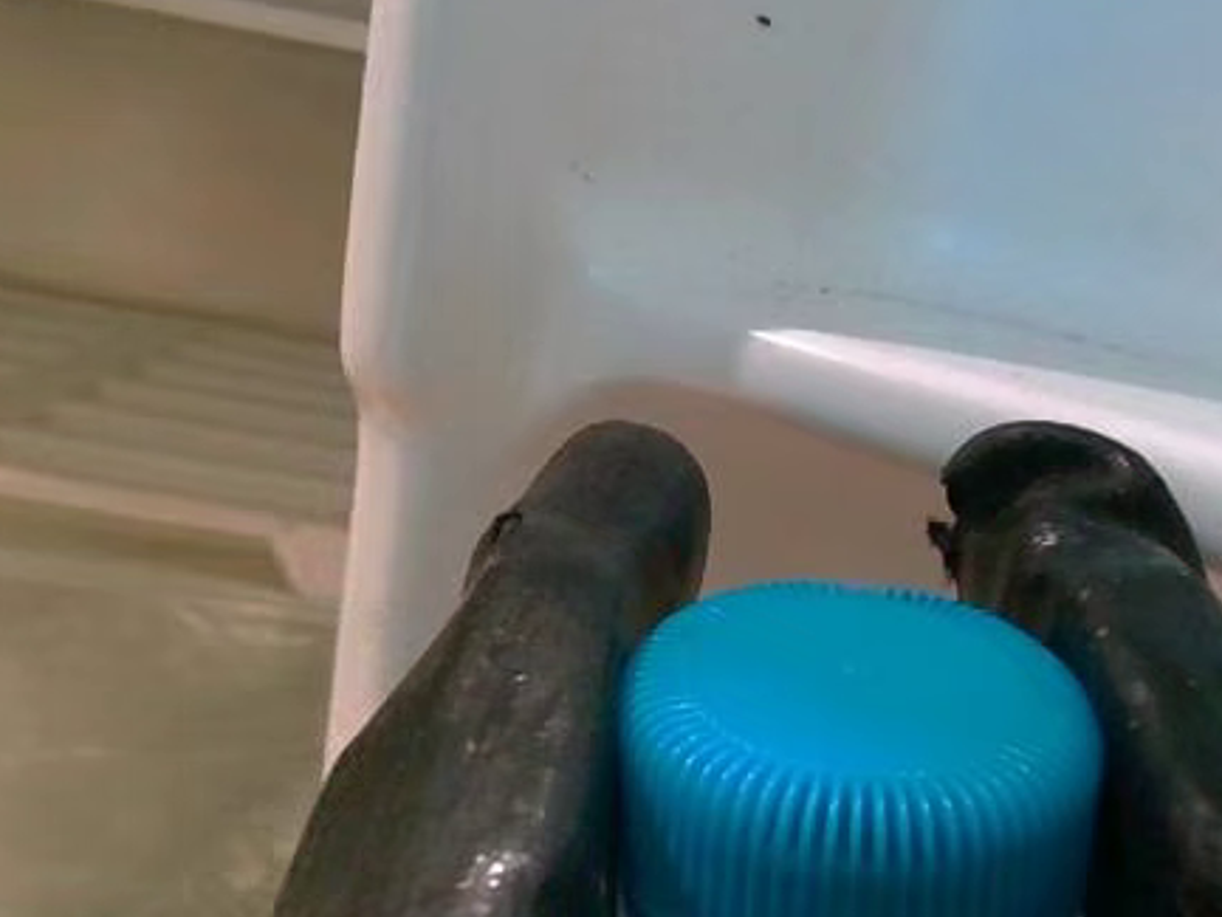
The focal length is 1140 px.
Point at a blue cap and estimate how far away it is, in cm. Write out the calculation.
Pixel: (867, 768)
Opposite edges: (625, 818), (1090, 818)
Span in pixels = 1090 - 625 = 465 px
Real span ≈ 2.6 cm
Depth = focal length · real span / span in pixels = 1140 · 2.6 / 465 = 6.4 cm
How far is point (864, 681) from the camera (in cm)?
6.7
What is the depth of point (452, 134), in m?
0.110
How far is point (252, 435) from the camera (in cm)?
39.7
